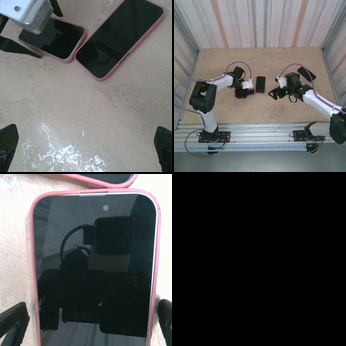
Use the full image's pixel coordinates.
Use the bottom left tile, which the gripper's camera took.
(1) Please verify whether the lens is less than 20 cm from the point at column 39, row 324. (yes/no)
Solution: Yes.
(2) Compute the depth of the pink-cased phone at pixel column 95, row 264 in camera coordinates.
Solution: The pink-cased phone at pixel column 95, row 264 sits 8.4 cm from the camera.
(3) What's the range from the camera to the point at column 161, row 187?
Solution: Relative to the camera, the point at column 161, row 187 sits at a depth of 8.3 cm.
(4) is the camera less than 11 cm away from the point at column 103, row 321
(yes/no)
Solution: Yes.
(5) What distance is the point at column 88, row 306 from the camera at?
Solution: Seen from the camera, the point at column 88, row 306 lies at a depth of 8.9 cm.
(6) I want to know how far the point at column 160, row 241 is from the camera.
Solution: The distance between the camera and the point at column 160, row 241 comes out to 8.7 cm.
